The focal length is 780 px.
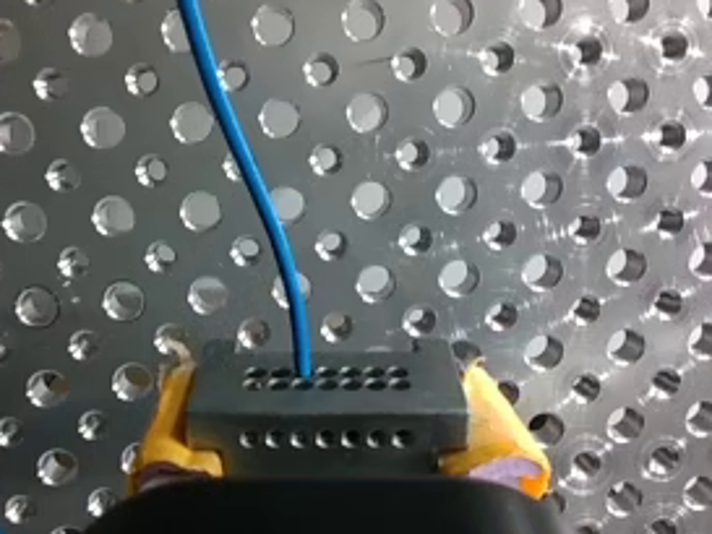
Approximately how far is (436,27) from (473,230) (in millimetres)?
47

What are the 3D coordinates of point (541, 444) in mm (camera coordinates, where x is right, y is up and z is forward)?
(47, -45, 200)

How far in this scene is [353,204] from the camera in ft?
0.609

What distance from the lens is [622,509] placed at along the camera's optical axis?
206 millimetres

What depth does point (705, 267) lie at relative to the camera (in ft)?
0.650

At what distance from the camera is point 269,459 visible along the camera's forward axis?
0.113 meters

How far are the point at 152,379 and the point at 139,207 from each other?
0.136 feet

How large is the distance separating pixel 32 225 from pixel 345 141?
2.93 inches

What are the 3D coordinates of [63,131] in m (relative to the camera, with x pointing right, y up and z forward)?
(-0.066, 0.031, 0.175)

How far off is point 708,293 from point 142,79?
0.474 feet

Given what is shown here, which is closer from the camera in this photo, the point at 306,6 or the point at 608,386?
the point at 306,6

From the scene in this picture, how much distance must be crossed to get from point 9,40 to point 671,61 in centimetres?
15.0

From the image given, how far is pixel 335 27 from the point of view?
178 mm

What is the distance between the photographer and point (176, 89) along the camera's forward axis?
17.6 centimetres

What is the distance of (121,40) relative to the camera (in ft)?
0.568

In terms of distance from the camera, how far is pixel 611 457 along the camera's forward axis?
202 mm

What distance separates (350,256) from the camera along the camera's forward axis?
0.186 metres

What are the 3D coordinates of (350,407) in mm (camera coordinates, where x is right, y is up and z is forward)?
(-1, -20, 113)

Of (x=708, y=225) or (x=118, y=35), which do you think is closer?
(x=118, y=35)

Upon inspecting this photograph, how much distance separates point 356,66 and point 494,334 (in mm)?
72
